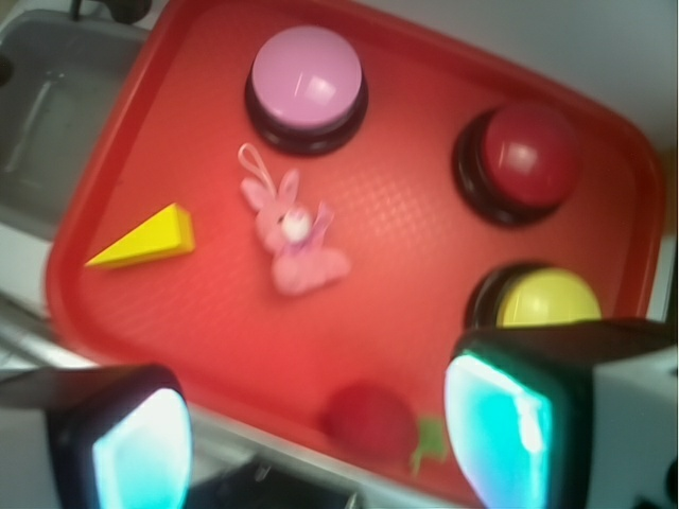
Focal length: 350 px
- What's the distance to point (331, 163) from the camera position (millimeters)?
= 244
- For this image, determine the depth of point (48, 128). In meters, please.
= 0.28
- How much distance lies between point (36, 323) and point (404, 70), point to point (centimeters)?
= 32
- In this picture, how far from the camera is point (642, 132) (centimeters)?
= 25
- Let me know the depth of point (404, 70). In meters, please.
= 0.25
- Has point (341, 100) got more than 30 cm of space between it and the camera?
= No
